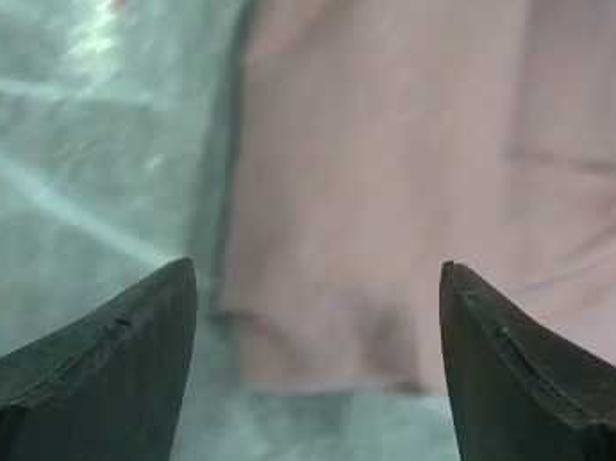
the pink fabric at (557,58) ahead of fingertips along the approach axis:
12.1 centimetres.
hand lateral shift for the pink fabric:
Right: 8.4 centimetres.
